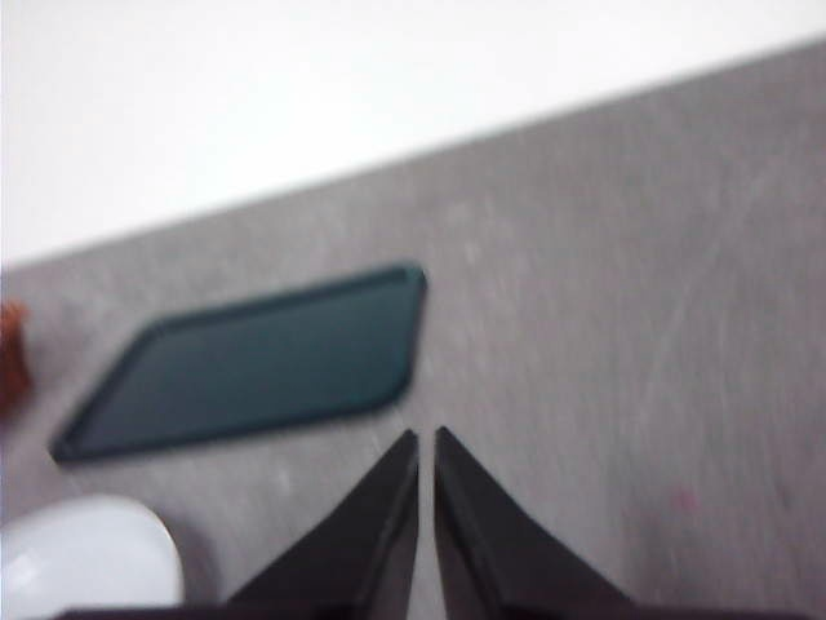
| side offset from the fingertips to the dark flat tray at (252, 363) | left by 12.5 cm |
